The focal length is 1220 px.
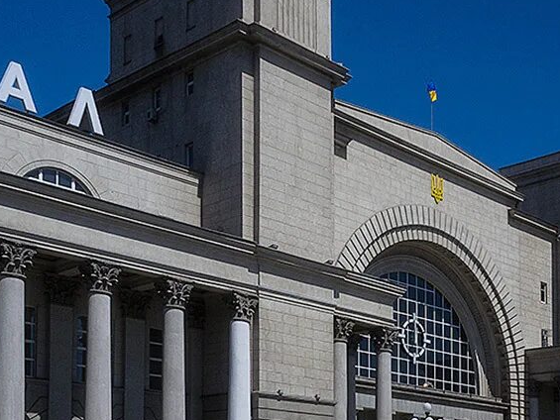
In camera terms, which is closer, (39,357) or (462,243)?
(39,357)

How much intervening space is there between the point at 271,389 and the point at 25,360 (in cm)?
983

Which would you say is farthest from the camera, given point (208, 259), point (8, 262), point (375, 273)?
point (375, 273)

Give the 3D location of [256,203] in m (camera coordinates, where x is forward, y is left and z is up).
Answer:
(47.70, 0.93, 0.25)

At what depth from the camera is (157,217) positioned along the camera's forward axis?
42.5 m

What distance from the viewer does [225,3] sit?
4982 centimetres

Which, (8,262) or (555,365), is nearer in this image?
(8,262)

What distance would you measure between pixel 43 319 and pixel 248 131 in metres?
11.2

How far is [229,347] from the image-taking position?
45545 mm

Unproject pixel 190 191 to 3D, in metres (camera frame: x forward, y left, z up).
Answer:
(48.79, 3.56, 0.73)

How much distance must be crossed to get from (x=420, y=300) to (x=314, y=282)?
60.7 feet

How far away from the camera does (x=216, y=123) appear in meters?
49.1

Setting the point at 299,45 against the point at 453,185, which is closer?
the point at 299,45

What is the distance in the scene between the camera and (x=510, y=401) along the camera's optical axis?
71.1 meters

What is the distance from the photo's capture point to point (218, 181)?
48.6m

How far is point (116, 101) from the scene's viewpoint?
178ft

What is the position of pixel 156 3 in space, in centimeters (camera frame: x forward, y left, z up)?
(5360, 539, 898)

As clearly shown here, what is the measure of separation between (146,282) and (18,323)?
22.1ft

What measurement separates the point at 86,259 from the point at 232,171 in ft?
30.3

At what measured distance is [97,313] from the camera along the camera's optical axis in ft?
134

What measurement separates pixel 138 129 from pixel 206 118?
15.3 ft

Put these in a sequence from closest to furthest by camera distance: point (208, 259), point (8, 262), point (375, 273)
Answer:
point (8, 262), point (208, 259), point (375, 273)

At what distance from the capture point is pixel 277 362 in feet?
154
